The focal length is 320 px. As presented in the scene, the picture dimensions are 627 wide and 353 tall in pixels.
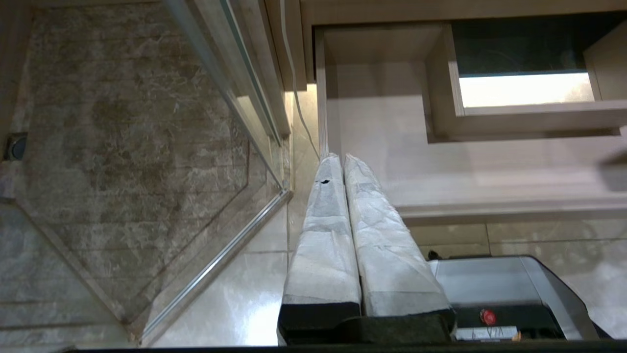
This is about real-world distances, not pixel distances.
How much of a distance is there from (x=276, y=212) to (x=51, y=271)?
0.626m

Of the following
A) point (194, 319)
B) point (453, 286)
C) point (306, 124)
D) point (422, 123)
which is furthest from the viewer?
point (306, 124)

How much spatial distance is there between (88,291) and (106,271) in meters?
0.062

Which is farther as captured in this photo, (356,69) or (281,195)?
(281,195)

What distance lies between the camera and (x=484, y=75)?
766 millimetres

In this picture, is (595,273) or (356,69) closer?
(356,69)

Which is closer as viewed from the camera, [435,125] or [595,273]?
[435,125]

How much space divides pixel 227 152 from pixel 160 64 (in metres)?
0.382

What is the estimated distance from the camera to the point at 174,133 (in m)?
0.946

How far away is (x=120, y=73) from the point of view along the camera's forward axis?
3.279 feet

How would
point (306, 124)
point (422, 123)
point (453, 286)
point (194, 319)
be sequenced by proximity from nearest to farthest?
point (453, 286)
point (422, 123)
point (194, 319)
point (306, 124)

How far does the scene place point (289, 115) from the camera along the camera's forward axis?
33.99 inches

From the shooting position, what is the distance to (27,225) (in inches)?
34.71

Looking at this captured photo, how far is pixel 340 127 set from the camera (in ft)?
2.313

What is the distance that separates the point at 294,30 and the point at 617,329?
3.615 ft

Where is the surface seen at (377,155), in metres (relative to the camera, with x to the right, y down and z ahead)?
(0.144, -0.061, 0.689)

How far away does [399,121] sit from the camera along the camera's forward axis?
0.707 metres

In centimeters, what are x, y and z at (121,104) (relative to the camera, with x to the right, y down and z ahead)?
(-59.3, -24.4, 97.3)

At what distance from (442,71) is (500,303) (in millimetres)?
479

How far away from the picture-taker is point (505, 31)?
31.08 inches

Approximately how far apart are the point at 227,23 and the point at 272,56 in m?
0.185

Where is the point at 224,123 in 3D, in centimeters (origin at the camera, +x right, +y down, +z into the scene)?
(-26.6, -18.1, 95.2)

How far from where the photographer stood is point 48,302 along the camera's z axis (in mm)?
836
